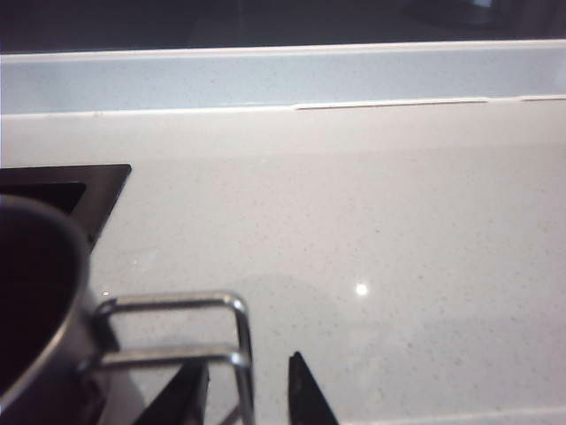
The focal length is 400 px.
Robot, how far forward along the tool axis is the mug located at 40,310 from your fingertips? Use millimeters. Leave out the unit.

17

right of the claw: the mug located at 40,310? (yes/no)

no

